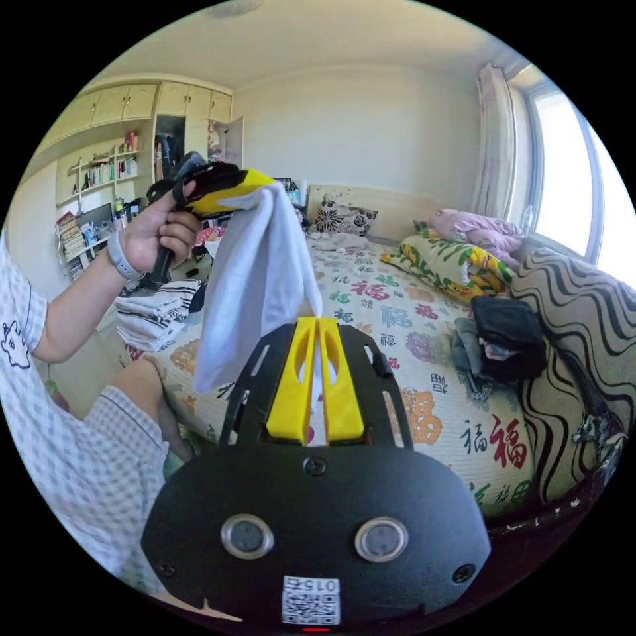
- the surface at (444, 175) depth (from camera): 144.3 centimetres
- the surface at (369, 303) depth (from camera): 92.3 centimetres
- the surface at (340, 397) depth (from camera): 7.0 centimetres
